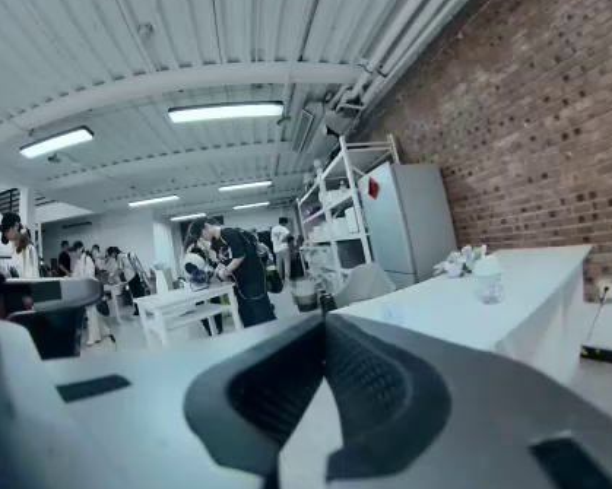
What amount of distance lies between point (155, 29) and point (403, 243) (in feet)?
8.529

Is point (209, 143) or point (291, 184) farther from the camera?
point (291, 184)

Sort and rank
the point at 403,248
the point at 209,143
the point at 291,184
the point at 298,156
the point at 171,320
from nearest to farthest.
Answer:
the point at 403,248 < the point at 171,320 < the point at 209,143 < the point at 298,156 < the point at 291,184

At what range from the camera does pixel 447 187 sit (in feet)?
5.332

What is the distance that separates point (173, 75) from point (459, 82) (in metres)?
2.555

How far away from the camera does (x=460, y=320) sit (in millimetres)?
597

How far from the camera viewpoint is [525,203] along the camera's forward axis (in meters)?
1.011

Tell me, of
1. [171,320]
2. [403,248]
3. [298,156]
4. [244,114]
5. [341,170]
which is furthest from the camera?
[298,156]

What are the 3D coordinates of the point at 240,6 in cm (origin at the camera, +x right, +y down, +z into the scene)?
(-57.3, -179.6, 108.7)

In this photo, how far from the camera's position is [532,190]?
937 mm

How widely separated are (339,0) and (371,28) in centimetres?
48.3

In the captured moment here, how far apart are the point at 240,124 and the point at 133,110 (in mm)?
1468

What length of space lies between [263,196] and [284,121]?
260.2 cm

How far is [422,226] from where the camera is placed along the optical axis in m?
1.519

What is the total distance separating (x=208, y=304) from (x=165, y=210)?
10.980 feet

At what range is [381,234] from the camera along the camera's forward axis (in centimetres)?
175.6

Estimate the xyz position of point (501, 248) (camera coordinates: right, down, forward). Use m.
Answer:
(1.398, 0.089, 1.260)

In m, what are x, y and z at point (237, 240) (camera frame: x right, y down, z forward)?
(-0.654, -0.031, 2.086)

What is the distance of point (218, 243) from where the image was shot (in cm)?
215.6

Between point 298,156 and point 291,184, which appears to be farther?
point 291,184

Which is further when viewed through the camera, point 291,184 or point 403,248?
point 291,184

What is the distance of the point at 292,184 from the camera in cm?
484.4

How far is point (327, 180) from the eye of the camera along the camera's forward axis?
2.963 m
